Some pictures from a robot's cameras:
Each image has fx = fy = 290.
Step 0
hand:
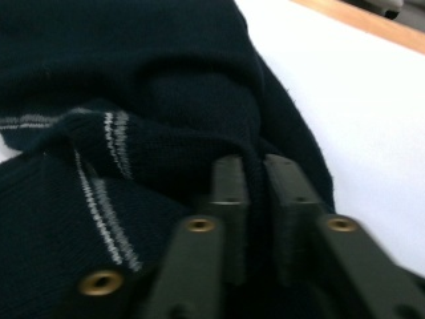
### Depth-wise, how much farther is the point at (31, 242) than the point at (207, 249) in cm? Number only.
8.5

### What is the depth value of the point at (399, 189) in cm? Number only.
20.8

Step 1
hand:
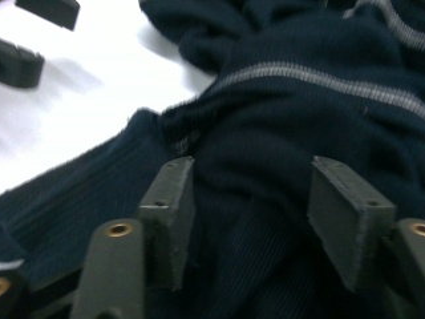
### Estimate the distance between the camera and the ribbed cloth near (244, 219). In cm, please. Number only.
10.8

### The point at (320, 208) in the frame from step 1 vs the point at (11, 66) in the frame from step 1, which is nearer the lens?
point at (320, 208) in the frame from step 1

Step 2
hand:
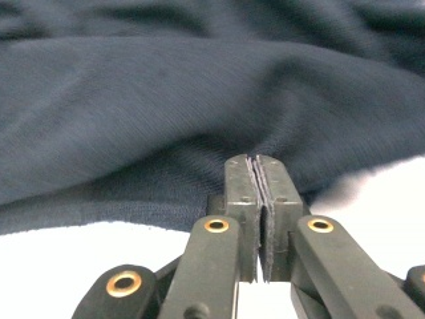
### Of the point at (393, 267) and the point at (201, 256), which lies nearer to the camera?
point at (201, 256)

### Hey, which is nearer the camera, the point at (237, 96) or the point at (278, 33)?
point at (237, 96)

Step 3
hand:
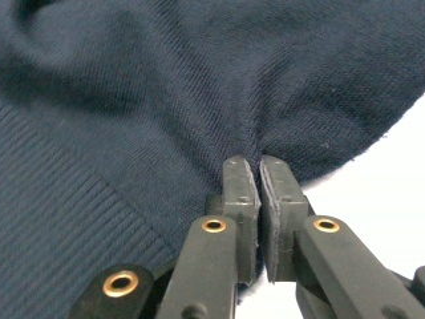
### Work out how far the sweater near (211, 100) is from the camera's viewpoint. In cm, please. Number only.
14.6

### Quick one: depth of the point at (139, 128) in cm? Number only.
16.2

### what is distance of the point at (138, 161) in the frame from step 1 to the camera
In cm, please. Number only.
14.9

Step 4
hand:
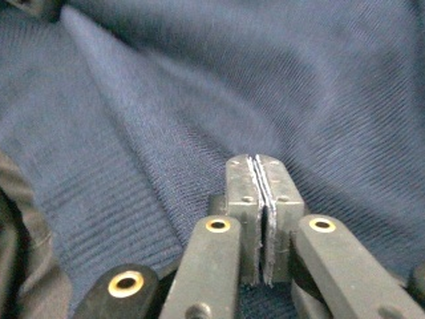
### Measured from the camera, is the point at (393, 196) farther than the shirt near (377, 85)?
nope

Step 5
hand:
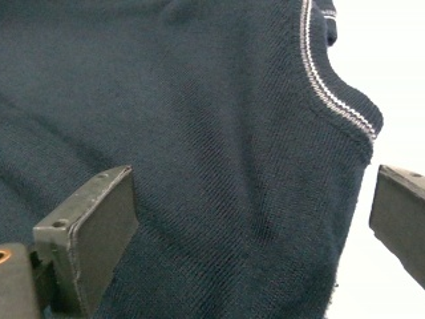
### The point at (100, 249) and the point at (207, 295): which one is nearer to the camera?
point at (100, 249)

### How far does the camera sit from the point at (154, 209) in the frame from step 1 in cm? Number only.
7.3

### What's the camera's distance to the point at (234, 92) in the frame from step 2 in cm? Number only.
13.4

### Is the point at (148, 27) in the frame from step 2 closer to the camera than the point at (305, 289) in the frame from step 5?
nope

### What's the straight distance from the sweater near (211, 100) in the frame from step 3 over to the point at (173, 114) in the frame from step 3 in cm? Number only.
2.2

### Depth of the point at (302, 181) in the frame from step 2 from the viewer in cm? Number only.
13.8

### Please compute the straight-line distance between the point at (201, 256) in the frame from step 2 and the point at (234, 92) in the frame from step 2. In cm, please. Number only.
8.9

